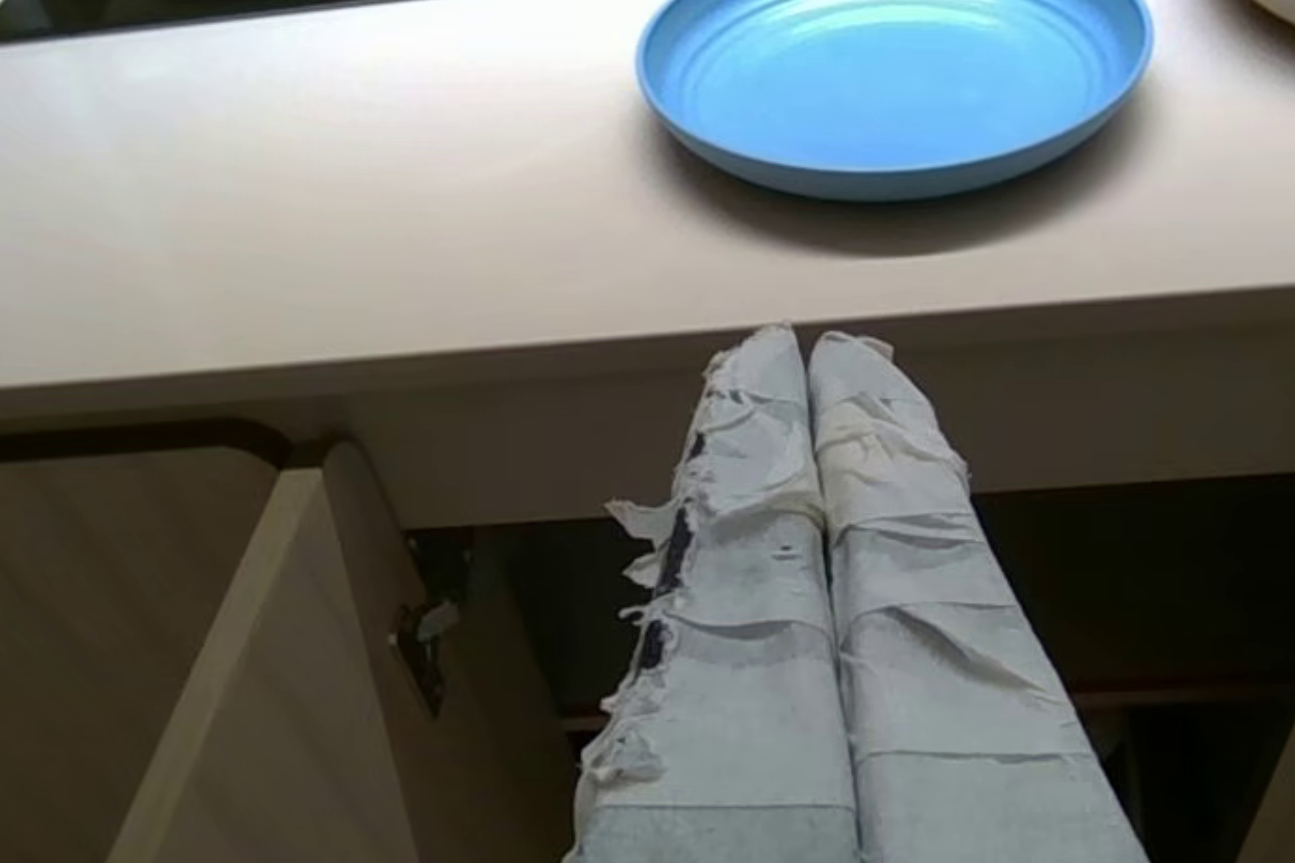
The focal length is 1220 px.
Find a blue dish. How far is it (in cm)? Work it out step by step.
Location: (889, 62)
Opposite edges: (638, 61), (1145, 61)
Size in the image = 1145 - 638 = 507 px
Physical size ≈ 19.5 cm
Distance = focal length × physical size / size in the image = 1220 × 19.5 / 507 = 46.9 cm
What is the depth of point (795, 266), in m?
0.42
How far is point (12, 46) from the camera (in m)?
0.62
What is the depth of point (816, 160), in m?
0.46
